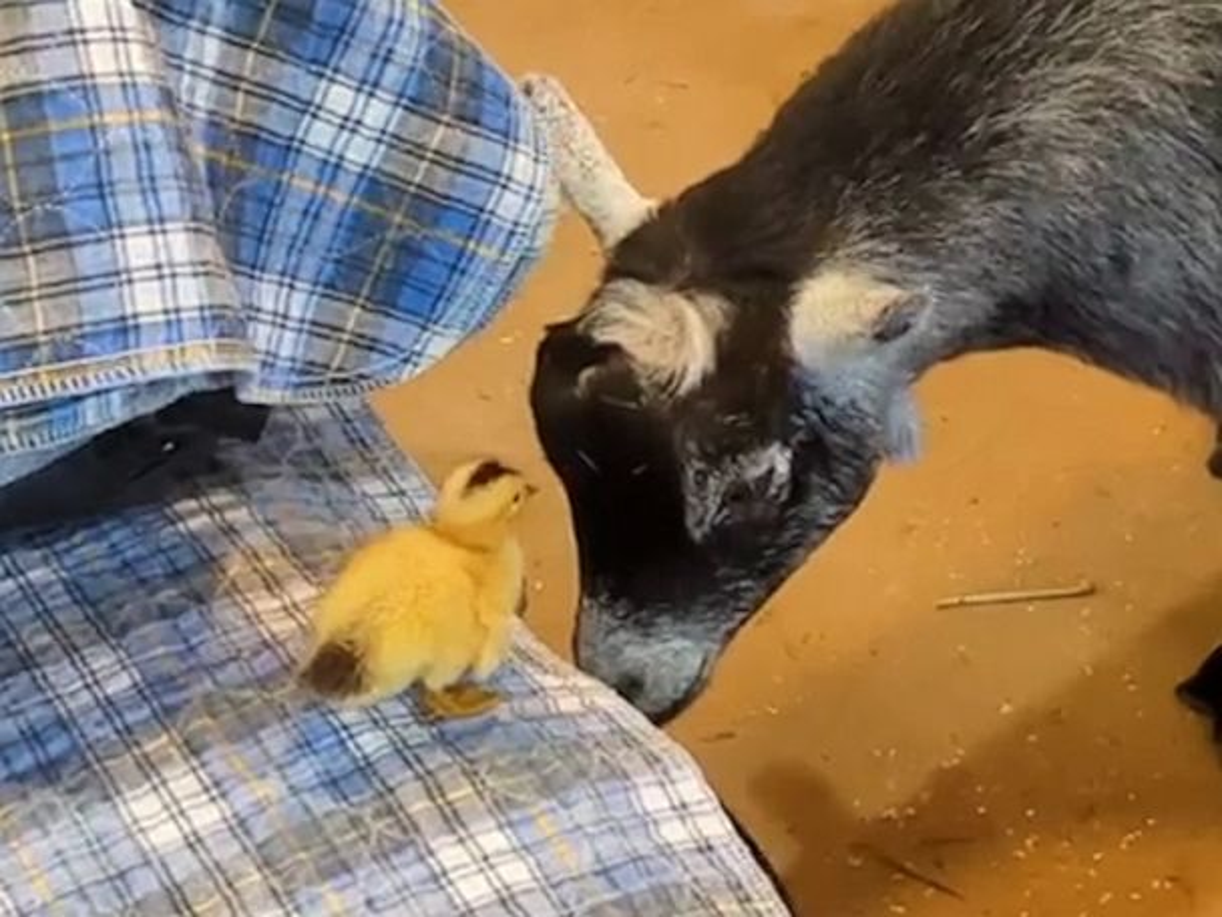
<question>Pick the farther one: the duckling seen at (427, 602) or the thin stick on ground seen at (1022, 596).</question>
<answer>the thin stick on ground</answer>
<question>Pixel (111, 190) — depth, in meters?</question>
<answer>1.340 m</answer>
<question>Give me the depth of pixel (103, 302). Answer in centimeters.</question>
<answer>133.9 cm</answer>
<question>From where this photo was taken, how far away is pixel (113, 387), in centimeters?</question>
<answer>135.1 cm</answer>
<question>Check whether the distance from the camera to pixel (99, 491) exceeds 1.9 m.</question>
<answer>no</answer>
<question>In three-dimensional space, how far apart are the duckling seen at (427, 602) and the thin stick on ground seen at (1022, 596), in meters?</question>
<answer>0.632 m</answer>
